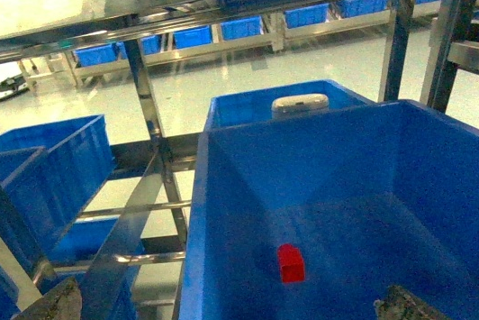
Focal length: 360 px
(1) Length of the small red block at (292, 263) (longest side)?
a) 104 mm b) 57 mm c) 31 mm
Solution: b) 57 mm
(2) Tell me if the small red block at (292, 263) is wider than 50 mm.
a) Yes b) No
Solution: b) No
